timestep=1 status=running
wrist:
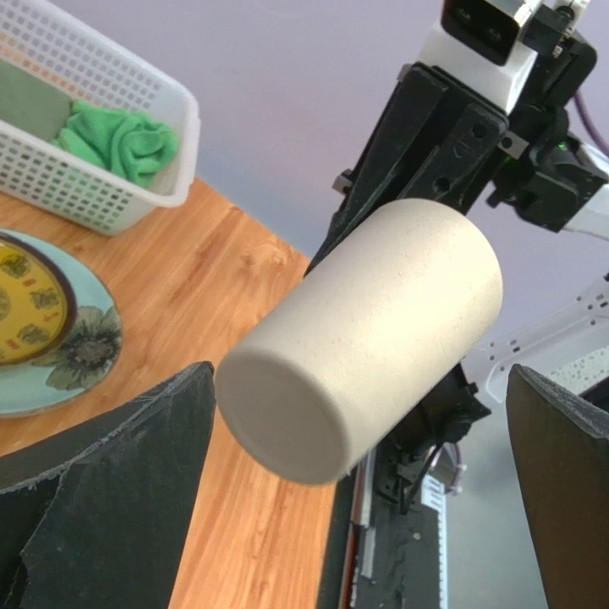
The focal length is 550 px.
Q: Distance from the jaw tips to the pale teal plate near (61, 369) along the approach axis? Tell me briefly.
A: Looks like 172 millimeters.
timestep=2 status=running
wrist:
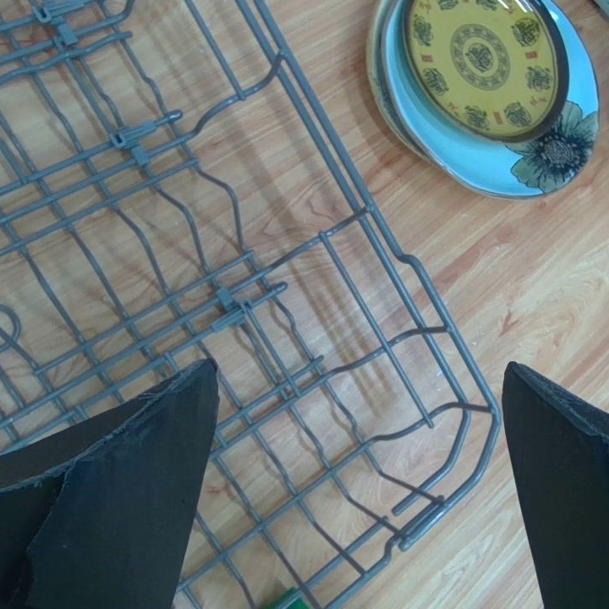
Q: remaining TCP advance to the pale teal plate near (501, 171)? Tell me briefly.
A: 277 millimeters or so.
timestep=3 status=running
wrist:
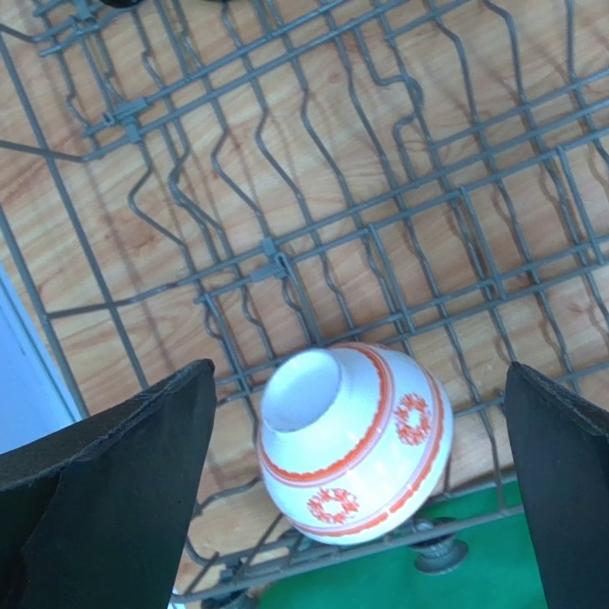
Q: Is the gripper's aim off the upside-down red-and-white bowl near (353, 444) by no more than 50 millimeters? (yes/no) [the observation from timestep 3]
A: No
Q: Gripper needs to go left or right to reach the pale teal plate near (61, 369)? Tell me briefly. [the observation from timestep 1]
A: Confirmed: left.
